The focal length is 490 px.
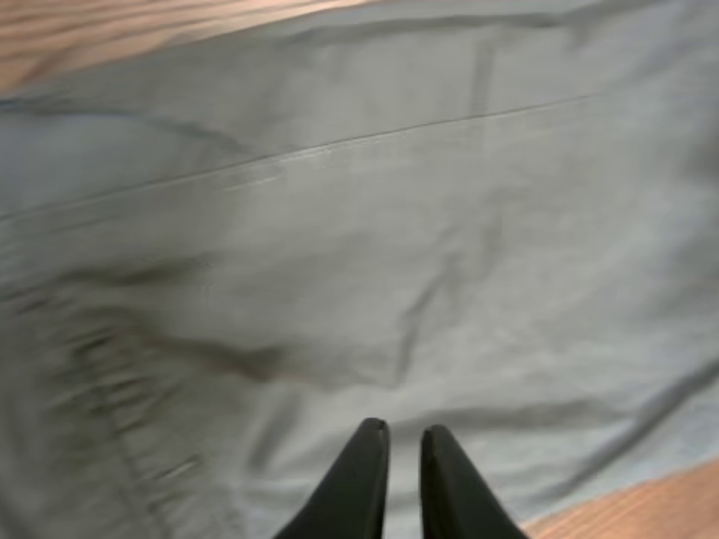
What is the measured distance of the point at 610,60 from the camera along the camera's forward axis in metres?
0.24

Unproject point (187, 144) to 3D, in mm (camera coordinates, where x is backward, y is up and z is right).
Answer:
(-210, 52, -71)

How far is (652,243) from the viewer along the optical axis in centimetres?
27.5

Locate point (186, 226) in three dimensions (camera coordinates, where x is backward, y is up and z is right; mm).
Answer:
(-217, 18, -74)

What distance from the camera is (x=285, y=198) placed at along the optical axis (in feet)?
0.73

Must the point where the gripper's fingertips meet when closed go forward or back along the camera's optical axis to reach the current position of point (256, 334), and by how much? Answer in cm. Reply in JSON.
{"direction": "forward", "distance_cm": 13.9}

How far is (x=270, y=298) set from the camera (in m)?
0.23

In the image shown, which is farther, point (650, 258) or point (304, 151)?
point (650, 258)

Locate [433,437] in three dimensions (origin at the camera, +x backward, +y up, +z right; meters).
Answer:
(-0.082, -0.029, 0.013)

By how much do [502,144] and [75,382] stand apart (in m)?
0.23

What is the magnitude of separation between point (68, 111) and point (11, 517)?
0.581ft

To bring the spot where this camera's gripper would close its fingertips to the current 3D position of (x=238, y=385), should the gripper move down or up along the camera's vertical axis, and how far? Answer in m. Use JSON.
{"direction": "down", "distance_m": 0.021}

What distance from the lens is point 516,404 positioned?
0.28 meters

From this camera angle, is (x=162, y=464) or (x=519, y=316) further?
(x=519, y=316)

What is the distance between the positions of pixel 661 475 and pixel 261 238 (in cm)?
31.5

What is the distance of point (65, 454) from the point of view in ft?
0.74

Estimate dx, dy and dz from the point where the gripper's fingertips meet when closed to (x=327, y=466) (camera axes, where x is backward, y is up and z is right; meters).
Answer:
(-0.163, -0.070, -0.025)

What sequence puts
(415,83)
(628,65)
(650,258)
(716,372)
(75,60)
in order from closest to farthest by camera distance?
(75,60)
(415,83)
(628,65)
(650,258)
(716,372)

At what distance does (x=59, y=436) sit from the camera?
0.737ft

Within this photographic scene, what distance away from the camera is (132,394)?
0.23 metres

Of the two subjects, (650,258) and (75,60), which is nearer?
(75,60)

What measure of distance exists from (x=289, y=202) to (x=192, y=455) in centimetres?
13.0

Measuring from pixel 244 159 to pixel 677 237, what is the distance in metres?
0.25

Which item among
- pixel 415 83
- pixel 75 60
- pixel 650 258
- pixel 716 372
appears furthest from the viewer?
pixel 716 372

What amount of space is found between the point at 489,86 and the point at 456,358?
142mm

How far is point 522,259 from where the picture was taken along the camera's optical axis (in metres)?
0.26

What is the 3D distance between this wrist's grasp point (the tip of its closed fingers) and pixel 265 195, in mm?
151
